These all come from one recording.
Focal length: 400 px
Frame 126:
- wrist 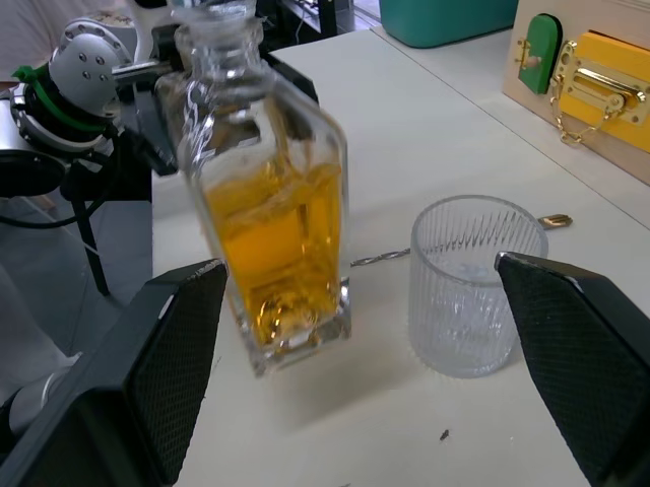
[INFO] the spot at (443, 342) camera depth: 22.9cm.
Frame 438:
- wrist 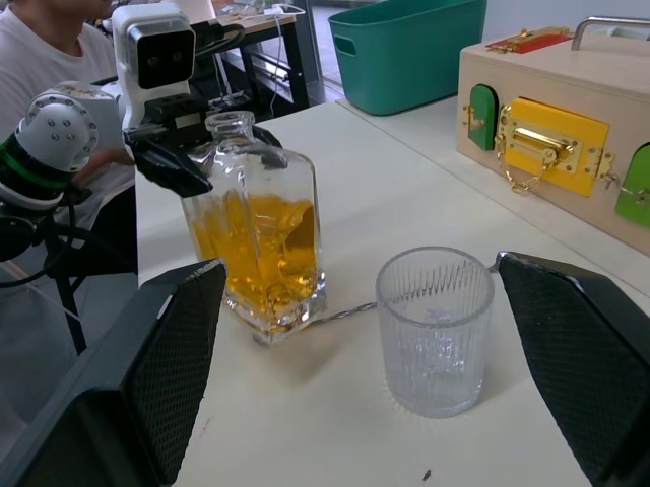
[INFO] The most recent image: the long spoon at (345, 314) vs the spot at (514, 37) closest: The long spoon at (345, 314).
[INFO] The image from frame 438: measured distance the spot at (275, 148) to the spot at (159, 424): 20.1cm.
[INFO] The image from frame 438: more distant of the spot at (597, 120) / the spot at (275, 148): The spot at (597, 120).
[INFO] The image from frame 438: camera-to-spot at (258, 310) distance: 27.5cm.
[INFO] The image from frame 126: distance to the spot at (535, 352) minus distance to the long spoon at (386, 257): -23.4cm.
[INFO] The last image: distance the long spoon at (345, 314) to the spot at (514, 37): 38.5cm.
